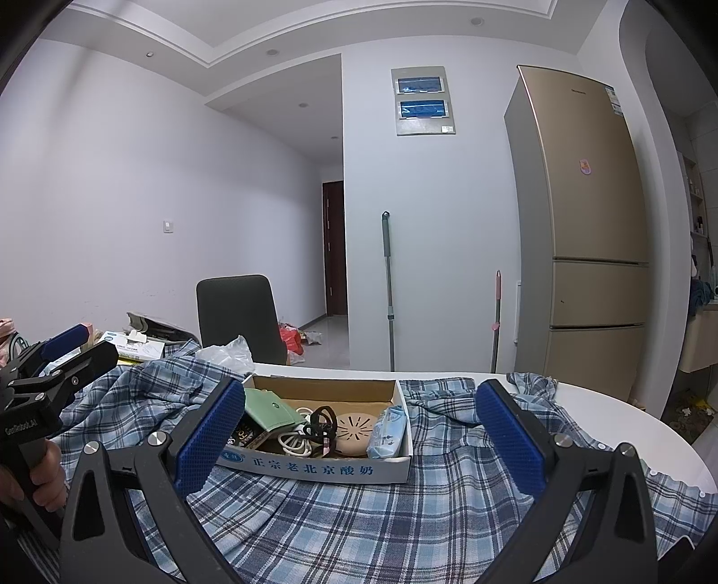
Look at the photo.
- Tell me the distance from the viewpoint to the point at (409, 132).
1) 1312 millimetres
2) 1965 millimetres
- 1) 1312 millimetres
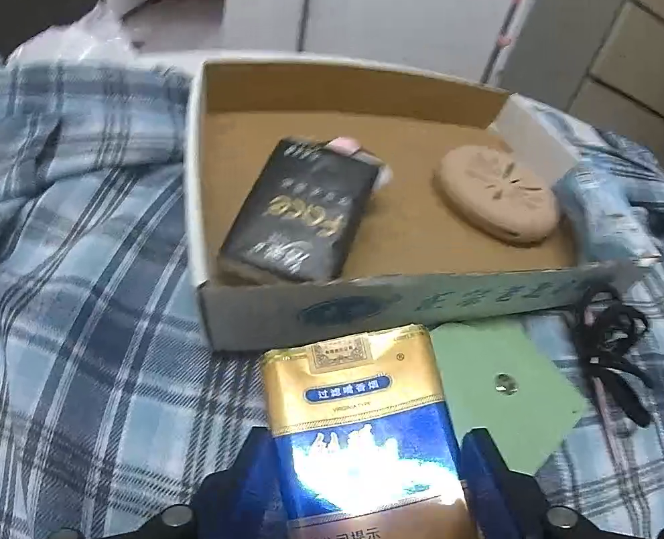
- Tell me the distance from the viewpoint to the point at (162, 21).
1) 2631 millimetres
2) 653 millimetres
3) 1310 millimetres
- 1) 2631 millimetres
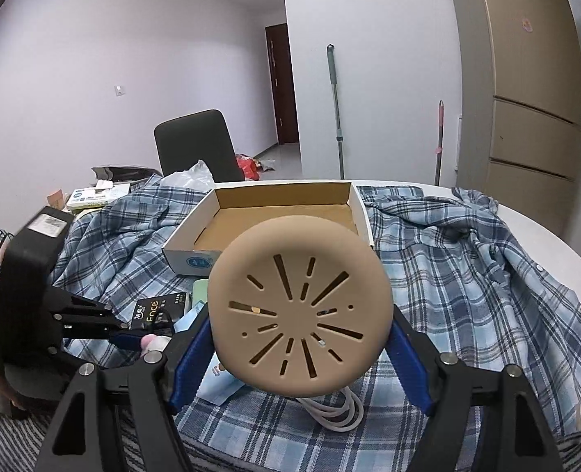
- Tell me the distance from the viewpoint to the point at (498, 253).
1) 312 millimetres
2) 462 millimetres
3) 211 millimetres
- 3) 211 millimetres
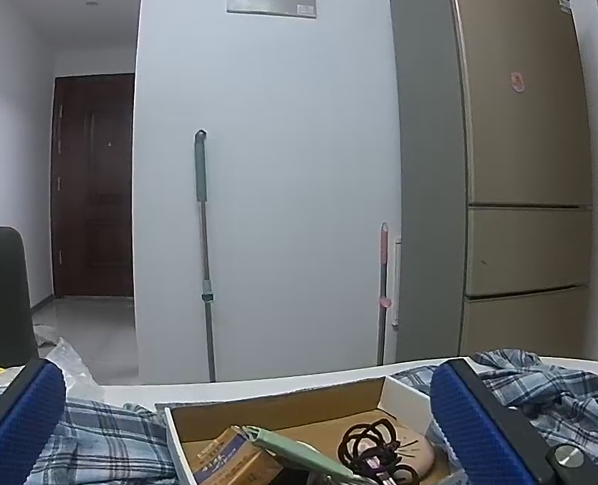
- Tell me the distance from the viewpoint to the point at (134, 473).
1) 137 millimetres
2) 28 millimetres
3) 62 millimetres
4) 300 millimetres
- 4) 300 millimetres
